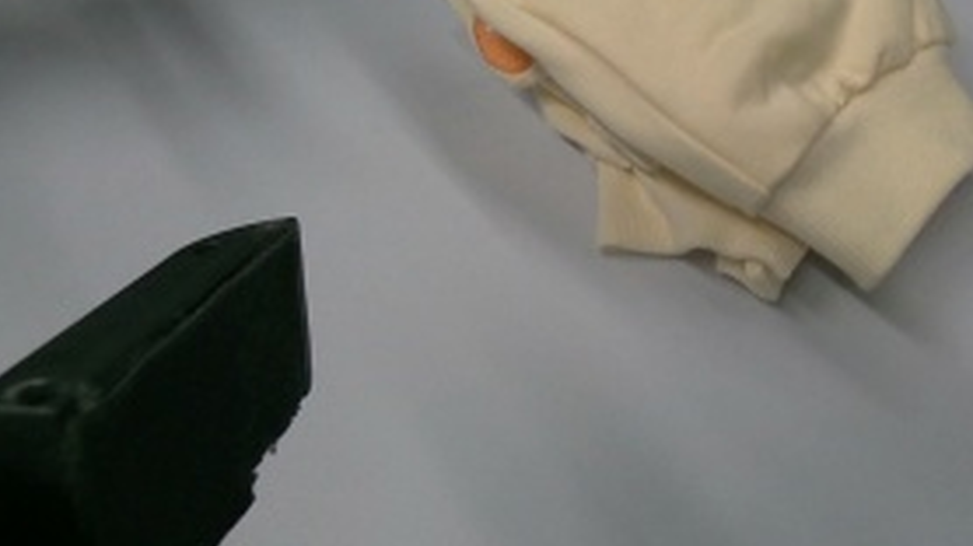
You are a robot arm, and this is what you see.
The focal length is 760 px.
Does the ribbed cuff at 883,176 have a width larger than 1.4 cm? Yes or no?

Yes.

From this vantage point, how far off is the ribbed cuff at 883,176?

Around 19.8 cm.

